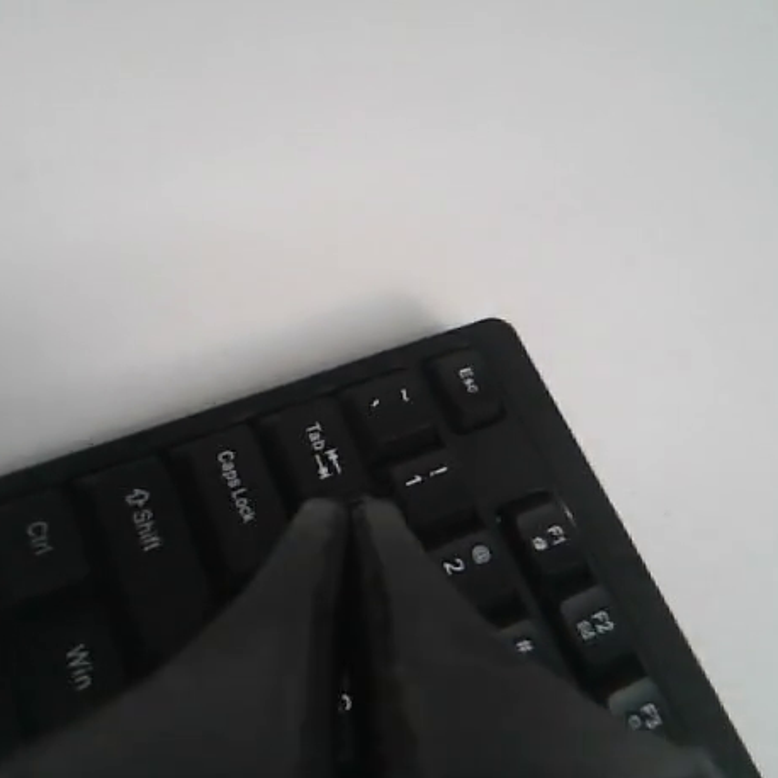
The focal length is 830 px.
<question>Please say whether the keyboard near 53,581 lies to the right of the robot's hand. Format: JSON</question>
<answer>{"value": false}</answer>
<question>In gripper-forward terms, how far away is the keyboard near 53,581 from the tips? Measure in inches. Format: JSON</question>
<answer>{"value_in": 1.2}</answer>
